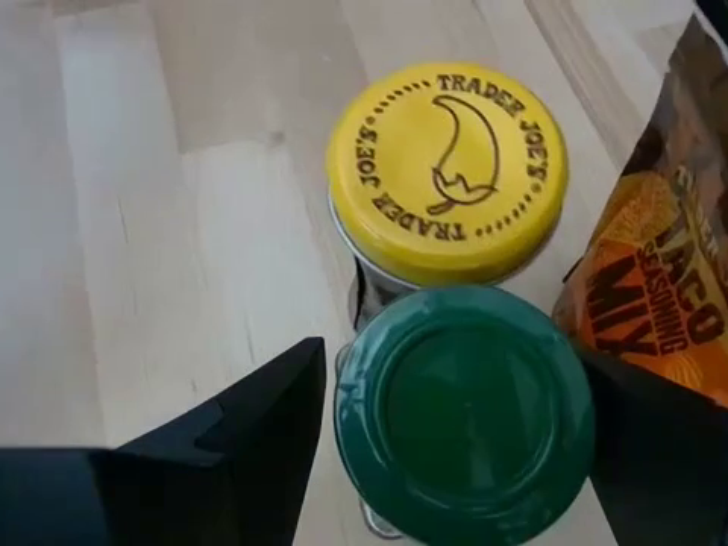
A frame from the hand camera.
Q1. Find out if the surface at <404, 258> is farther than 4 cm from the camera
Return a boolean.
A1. true

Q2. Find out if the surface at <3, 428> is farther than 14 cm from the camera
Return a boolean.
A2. true

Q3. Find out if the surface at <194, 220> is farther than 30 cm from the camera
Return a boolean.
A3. false

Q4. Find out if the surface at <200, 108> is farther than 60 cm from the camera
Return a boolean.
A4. false

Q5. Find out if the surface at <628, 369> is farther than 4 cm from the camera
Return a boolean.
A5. true

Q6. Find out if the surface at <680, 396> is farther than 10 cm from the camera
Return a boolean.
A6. false

